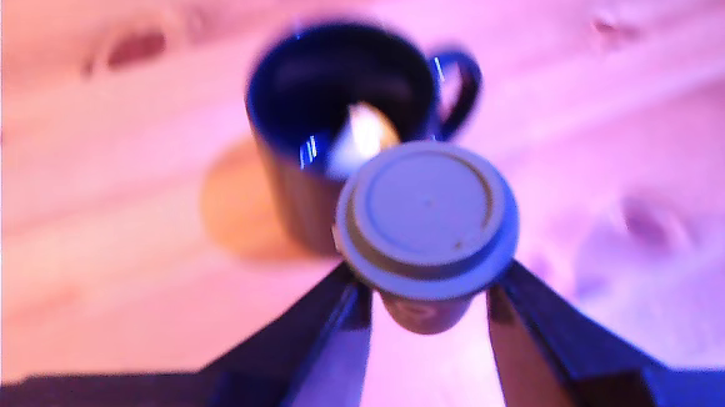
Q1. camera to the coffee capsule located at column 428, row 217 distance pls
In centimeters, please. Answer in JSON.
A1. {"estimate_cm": 11}

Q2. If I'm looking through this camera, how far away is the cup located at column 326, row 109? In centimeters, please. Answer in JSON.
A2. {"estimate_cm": 30}

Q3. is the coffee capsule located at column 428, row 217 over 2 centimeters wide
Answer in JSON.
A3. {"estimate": true}

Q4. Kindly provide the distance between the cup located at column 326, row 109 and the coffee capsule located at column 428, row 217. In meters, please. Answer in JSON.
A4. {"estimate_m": 0.20}

